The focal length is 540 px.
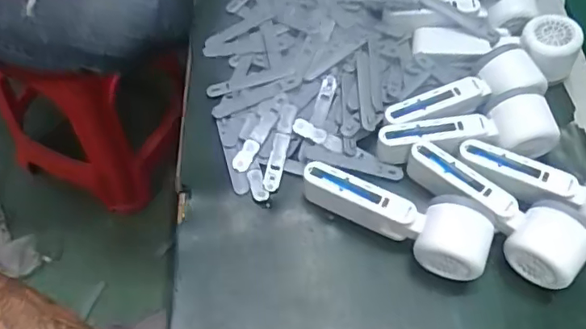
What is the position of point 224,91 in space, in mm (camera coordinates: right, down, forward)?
(-71, -76, 566)

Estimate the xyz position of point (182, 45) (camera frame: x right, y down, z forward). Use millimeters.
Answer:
(-135, -145, 661)

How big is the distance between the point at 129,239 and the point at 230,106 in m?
0.856

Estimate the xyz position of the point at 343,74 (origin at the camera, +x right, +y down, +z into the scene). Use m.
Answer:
(0.052, -0.093, 0.557)

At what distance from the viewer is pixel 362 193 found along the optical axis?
46.7cm

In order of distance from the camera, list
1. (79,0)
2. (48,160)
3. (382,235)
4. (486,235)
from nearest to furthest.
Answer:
1. (486,235)
2. (382,235)
3. (79,0)
4. (48,160)

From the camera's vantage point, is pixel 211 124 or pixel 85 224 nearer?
pixel 211 124

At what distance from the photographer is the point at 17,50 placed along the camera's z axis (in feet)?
2.290

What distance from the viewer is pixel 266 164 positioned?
51.4 cm

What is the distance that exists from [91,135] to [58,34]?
21.02 inches

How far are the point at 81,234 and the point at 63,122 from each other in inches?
12.57

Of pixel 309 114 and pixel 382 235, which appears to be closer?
pixel 382 235

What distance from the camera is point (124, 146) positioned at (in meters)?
1.193

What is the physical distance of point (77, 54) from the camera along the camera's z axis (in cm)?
65.0

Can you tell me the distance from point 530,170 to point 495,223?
0.061 meters

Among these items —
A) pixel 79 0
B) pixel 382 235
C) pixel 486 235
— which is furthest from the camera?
pixel 79 0

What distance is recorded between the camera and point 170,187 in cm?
122.8

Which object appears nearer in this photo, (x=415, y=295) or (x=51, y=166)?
(x=415, y=295)

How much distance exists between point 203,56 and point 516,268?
38.8 centimetres

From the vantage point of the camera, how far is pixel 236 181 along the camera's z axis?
0.503 metres

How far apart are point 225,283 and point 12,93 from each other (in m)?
0.884

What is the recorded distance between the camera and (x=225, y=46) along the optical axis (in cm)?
60.3

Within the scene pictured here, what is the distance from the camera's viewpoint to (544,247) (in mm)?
434
